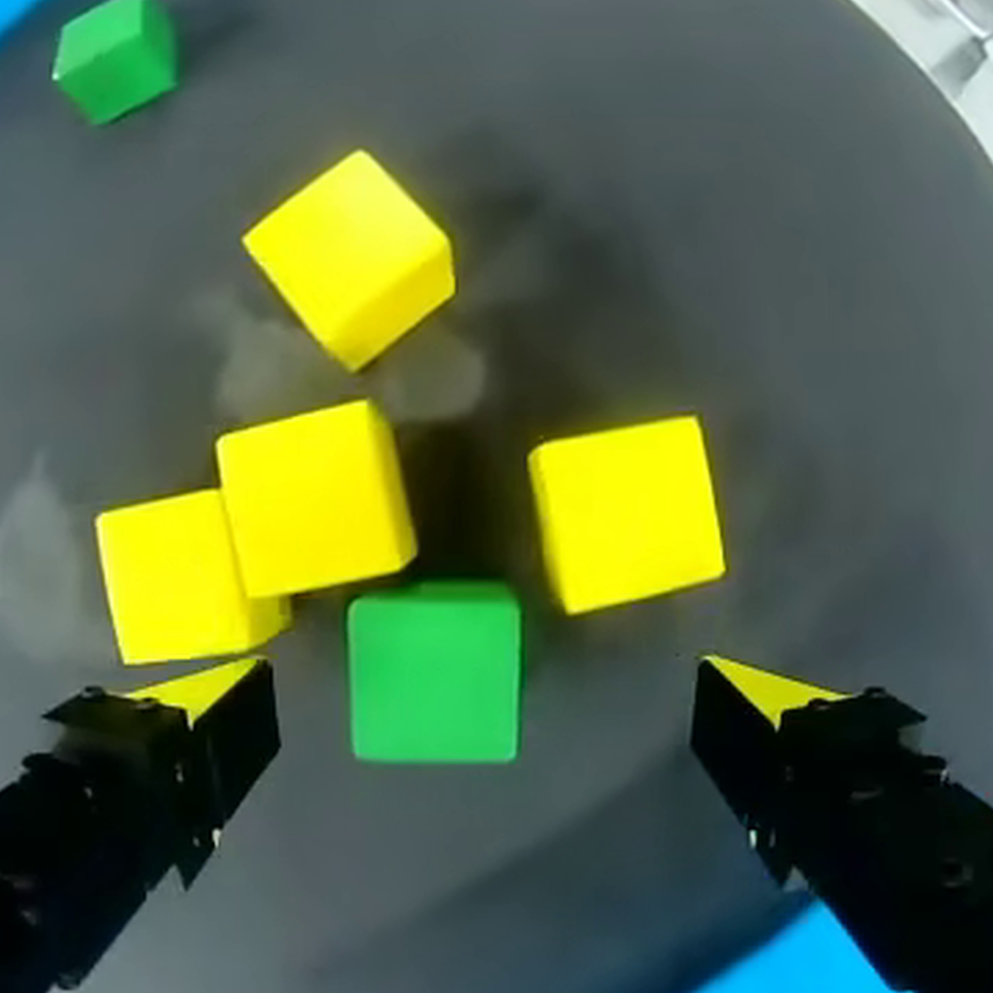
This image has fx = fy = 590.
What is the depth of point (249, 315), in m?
0.126
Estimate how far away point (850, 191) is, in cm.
13.5
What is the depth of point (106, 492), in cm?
12.1
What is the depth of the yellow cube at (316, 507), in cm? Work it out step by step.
Actual size ≈ 2.9 cm
Opposite edges: (296, 416), (333, 583)
Size in the image = sqrt((333 - 296)^2 + (583 - 416)^2) = 171 px
Distance from the camera = focal length * actual size / size in the image = 590 * 2.9 / 171 = 10.0 cm
